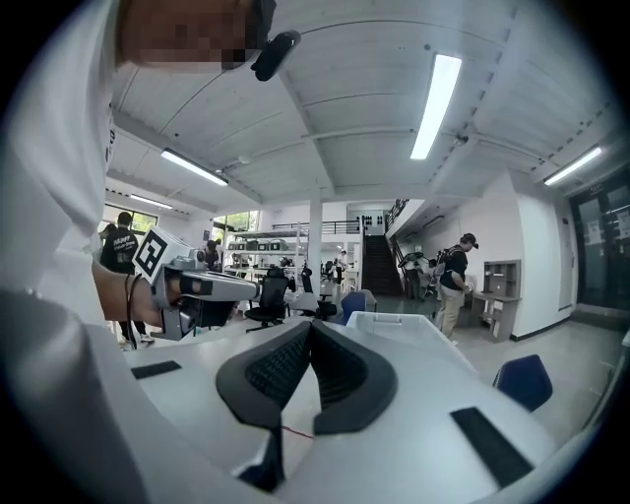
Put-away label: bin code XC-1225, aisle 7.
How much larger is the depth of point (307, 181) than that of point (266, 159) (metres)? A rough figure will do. Depth difference is 0.7 m.
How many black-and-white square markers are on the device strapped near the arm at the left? There is one black-and-white square marker clearly visible there.
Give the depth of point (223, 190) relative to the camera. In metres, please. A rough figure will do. About 3.2 m from the camera.
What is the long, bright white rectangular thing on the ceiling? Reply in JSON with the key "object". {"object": "ceiling light"}
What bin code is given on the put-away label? The bin code on the label is XC-1225.
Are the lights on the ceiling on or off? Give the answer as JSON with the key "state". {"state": "on"}
